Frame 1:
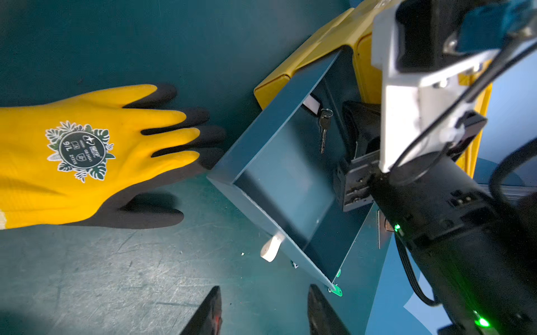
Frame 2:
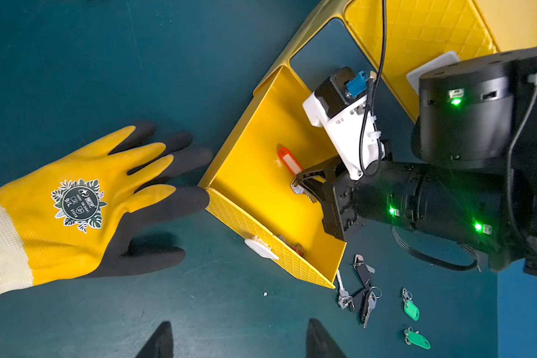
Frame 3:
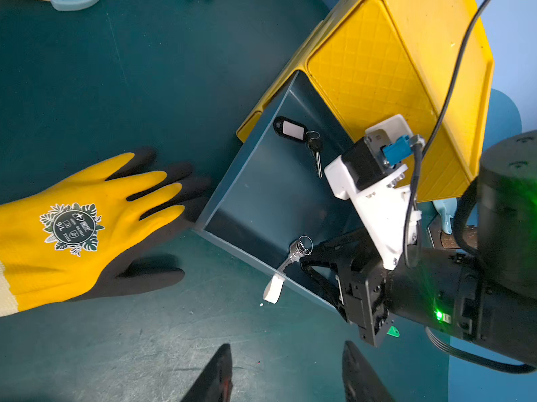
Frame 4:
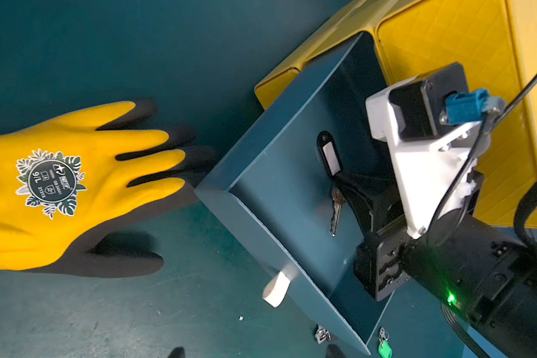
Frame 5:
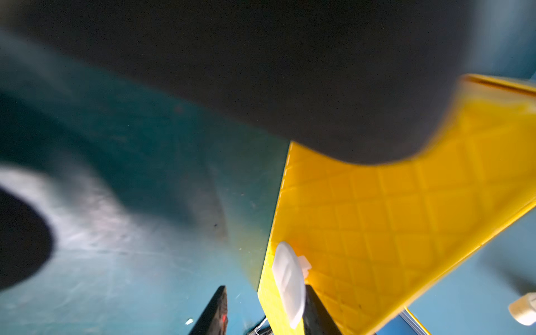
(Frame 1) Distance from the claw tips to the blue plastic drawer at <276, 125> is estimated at 103 mm.
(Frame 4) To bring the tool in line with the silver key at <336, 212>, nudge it right.
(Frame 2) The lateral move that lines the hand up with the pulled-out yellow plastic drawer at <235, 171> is 6 mm left.
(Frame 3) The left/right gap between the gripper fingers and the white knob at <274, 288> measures 14 mm left.
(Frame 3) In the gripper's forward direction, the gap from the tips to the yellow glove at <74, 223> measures 106 mm.
